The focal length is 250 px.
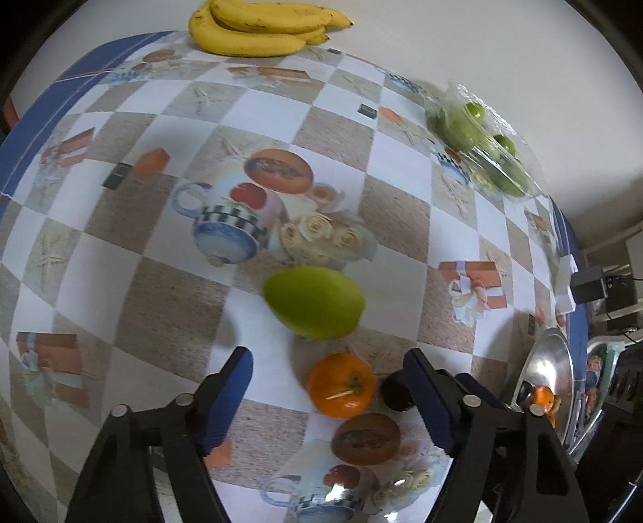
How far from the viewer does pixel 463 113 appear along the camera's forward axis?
0.201 metres

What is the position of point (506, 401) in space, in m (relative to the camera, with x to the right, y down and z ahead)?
(0.184, 0.120, 0.181)

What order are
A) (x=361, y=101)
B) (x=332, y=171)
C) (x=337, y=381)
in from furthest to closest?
1. (x=361, y=101)
2. (x=332, y=171)
3. (x=337, y=381)

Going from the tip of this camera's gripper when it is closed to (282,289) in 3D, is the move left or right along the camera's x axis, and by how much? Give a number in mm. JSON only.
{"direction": "left", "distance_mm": 21}

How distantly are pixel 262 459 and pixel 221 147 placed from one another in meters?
0.215

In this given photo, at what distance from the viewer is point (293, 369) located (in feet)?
0.451

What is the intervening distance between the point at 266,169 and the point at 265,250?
0.063 metres

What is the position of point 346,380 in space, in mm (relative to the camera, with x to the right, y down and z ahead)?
(10, 48, 115)

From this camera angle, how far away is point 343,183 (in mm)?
177

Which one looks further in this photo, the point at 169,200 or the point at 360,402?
the point at 169,200

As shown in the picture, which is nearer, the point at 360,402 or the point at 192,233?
the point at 360,402

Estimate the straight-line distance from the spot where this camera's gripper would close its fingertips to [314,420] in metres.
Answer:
0.049

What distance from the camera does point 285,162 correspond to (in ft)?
0.548

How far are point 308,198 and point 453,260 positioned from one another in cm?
13.2

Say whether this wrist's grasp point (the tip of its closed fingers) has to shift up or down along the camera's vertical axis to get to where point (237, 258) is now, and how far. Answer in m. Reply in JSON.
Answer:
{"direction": "up", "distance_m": 0.050}

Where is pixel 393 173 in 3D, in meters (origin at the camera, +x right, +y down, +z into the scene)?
(0.059, -0.095, 0.195)

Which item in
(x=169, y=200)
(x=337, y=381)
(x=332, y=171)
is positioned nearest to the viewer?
(x=337, y=381)

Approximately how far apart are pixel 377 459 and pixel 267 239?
0.166 m

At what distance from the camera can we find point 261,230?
0.150 meters

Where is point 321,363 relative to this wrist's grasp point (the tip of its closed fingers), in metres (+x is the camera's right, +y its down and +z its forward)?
(-0.002, 0.007, -0.005)

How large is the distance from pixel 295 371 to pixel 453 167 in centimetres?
26.1

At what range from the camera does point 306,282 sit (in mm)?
120

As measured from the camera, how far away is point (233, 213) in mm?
147

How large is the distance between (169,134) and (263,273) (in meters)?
0.146

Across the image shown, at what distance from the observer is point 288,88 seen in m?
0.189

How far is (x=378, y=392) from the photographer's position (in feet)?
0.489

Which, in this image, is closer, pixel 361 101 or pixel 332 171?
pixel 332 171
